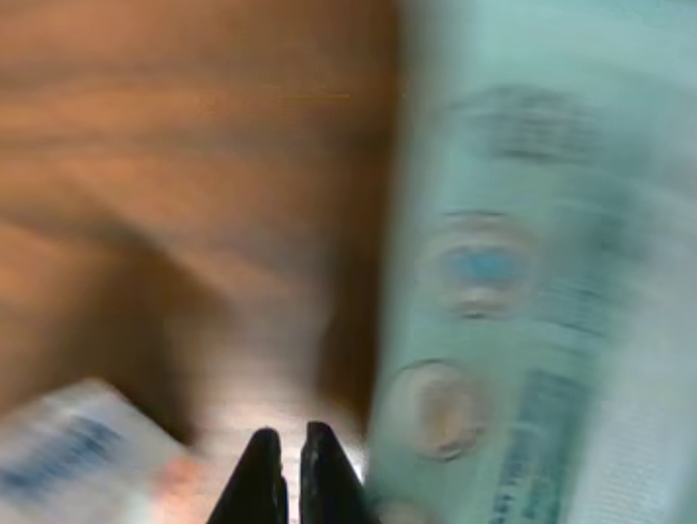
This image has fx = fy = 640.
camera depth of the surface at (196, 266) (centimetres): 11.2
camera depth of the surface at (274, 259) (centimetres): 10.8
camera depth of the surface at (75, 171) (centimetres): 11.6
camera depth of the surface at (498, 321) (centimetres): 9.4
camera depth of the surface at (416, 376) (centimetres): 9.8
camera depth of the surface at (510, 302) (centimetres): 9.3
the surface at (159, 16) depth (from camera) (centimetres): 10.6
